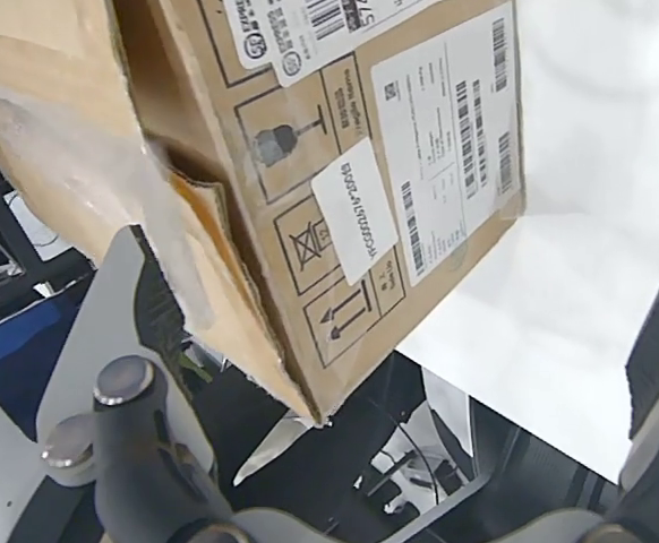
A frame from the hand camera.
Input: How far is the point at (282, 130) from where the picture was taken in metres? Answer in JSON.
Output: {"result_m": 0.165}
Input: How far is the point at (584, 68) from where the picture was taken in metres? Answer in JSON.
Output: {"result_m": 0.214}
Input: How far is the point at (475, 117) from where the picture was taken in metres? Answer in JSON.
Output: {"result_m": 0.226}
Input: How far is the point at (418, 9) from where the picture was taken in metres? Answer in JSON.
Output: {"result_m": 0.179}
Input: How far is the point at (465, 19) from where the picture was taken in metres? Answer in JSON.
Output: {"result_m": 0.198}
